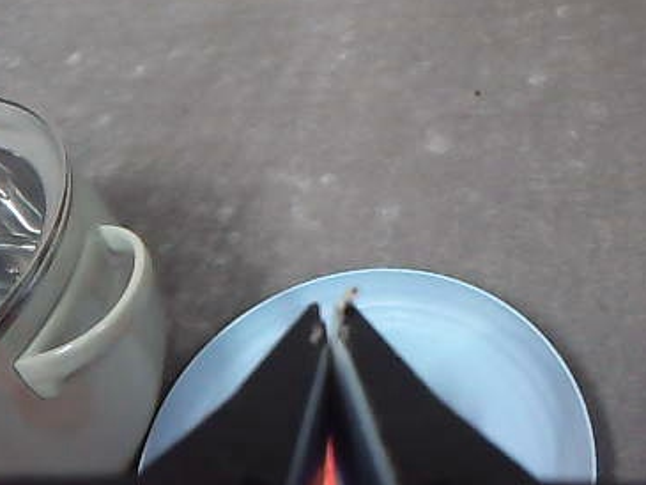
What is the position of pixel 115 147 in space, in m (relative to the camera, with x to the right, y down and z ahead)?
(-0.155, -0.071, 0.597)

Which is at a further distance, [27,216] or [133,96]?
[133,96]

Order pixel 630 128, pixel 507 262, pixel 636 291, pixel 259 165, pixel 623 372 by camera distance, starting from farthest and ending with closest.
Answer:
pixel 259 165 > pixel 630 128 > pixel 507 262 > pixel 636 291 > pixel 623 372

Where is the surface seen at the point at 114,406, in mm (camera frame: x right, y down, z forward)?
(-90, 70, 354)

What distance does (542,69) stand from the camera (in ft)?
1.768

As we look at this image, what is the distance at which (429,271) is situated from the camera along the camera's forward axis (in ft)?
1.461

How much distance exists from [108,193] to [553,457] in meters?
0.347

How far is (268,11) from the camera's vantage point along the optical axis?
685mm

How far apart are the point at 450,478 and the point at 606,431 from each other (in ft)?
1.010

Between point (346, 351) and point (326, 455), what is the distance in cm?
1.9

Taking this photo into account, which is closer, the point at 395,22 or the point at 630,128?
the point at 630,128

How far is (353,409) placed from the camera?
0.100 meters

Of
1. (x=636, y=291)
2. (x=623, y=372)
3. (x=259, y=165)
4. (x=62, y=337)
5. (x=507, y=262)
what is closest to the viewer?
(x=62, y=337)

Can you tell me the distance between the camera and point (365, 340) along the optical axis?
0.377 feet

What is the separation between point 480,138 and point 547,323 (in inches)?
5.85

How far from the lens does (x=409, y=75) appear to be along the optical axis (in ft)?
1.877

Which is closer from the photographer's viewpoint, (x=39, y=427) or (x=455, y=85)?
(x=39, y=427)

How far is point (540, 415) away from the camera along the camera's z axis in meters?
0.365

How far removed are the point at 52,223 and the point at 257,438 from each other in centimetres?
26.2

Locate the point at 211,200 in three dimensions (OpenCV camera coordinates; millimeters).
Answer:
(-74, -28, 529)

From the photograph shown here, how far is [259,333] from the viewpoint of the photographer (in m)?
0.422

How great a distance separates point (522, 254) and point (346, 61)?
0.240m

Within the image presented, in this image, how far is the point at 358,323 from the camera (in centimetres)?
12.6
